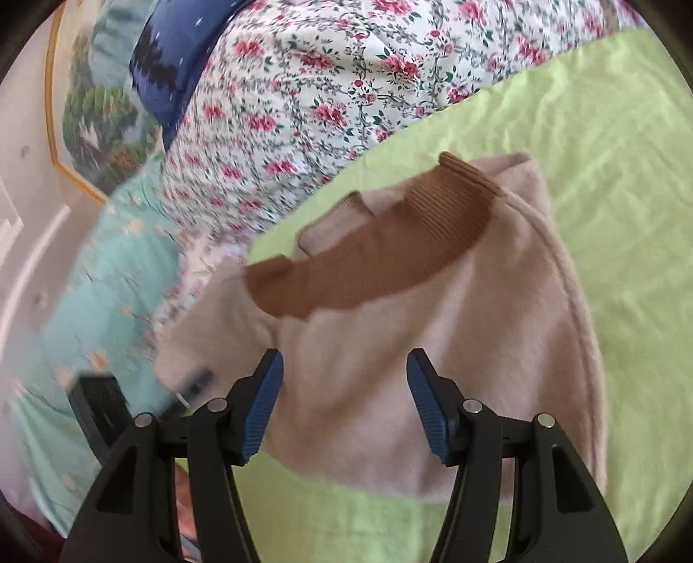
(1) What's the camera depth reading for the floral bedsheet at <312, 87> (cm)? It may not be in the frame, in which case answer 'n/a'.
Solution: About 32.4 cm from the camera.
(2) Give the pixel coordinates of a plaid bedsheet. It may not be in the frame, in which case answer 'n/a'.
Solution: n/a
